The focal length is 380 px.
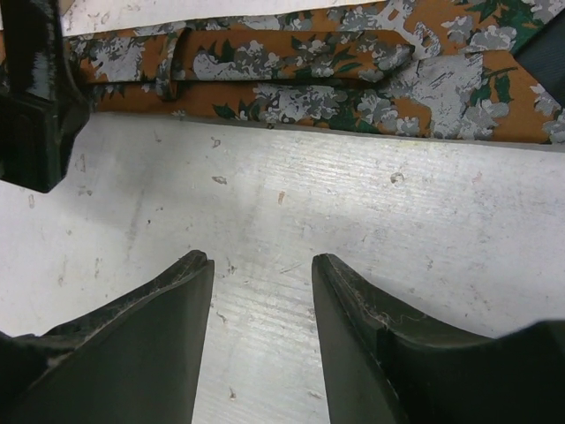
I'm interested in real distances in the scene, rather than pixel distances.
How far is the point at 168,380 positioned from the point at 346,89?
6.61 inches

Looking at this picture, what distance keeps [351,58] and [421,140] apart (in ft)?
0.176

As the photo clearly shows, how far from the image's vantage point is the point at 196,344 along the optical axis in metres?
0.123

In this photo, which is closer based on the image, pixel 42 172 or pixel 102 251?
pixel 42 172

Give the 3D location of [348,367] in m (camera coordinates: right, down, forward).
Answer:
(0.015, 0.036, 0.090)

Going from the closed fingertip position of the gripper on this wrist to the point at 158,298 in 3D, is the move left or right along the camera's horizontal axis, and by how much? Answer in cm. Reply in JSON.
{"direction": "left", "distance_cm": 2.2}

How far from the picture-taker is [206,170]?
23.8 centimetres

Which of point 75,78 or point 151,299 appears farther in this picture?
point 75,78

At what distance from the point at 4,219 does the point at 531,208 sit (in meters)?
0.367

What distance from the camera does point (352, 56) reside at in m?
0.194

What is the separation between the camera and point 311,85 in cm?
21.2

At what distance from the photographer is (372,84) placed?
0.201 meters

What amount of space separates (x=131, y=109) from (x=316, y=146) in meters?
0.132

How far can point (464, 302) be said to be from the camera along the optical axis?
17.9 cm

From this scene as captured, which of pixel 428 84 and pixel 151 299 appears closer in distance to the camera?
pixel 151 299

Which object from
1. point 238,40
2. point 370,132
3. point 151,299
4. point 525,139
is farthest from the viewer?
point 238,40

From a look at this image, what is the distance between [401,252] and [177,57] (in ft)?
0.577

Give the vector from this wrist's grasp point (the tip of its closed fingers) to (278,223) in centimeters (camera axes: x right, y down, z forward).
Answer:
(0.6, -1.1, 6.7)

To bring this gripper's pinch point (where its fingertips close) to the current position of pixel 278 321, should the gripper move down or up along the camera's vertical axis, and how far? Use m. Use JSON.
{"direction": "down", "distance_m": 0.042}

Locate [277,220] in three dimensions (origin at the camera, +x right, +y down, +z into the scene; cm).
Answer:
(-0.3, 0.5, 21.7)

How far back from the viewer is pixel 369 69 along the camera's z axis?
0.190 metres

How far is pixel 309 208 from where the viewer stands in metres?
0.210

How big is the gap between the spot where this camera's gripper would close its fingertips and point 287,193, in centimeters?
7.4

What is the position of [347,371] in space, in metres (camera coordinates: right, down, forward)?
(0.015, 0.037, 0.090)

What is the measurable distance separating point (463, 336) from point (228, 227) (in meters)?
0.168

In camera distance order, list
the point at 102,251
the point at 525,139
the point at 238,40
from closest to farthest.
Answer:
1. the point at 525,139
2. the point at 238,40
3. the point at 102,251

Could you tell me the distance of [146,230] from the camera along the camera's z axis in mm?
251
